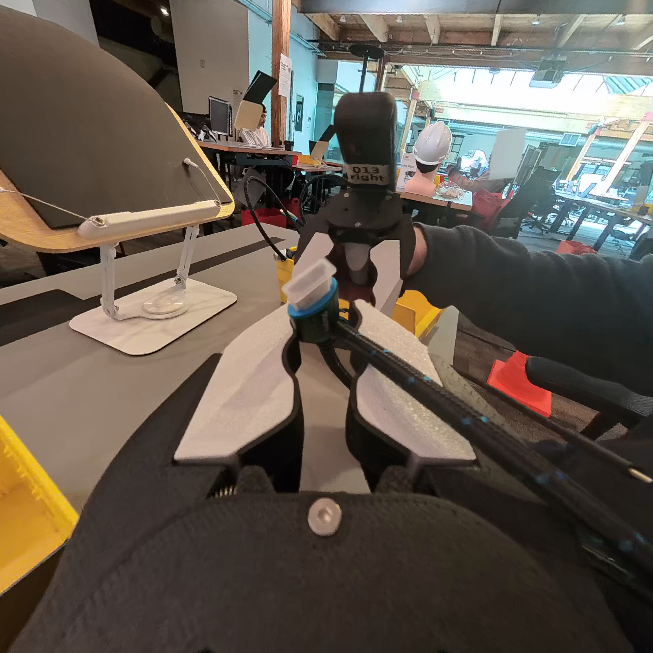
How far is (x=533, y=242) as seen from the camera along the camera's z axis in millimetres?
4444

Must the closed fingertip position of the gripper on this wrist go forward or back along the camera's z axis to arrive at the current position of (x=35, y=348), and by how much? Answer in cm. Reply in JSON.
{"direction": "forward", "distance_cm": 23.5}

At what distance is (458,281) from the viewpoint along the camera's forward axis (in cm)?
31.9

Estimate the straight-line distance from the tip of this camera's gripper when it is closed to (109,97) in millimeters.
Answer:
519

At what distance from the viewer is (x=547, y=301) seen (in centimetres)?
30.7

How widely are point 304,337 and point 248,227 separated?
991 mm

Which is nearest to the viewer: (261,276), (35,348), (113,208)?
(113,208)

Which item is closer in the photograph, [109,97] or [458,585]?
[458,585]

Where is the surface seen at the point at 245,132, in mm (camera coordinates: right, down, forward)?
(-754, -1801, 2548)

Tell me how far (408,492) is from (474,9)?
481.2cm

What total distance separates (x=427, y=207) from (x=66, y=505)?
1.99 meters

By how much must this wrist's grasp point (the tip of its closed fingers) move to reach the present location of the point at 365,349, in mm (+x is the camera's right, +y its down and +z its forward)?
(13, 18, -51)

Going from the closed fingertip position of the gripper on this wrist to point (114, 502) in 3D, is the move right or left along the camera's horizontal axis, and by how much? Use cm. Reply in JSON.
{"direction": "left", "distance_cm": 4.2}

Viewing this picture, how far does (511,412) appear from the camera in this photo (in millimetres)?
1371

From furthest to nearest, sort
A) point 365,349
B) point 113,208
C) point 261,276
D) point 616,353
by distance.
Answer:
1. point 261,276
2. point 113,208
3. point 616,353
4. point 365,349

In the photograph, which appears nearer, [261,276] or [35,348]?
[35,348]

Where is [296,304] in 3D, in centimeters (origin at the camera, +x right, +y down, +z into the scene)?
(-1.1, -0.8, 9.5)

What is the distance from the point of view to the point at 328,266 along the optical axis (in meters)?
0.09

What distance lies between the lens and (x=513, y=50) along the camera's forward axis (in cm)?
493.3

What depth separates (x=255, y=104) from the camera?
7.953 ft

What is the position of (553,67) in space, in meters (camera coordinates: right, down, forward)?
(3.977, -4.531, 4.793)

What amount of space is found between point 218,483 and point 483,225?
260.7 cm

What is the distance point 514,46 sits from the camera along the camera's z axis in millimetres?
4897

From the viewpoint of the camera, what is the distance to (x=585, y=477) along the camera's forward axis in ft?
0.77

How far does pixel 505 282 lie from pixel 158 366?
45.4 centimetres

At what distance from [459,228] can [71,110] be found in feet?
1.66

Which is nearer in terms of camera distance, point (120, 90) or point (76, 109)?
point (76, 109)
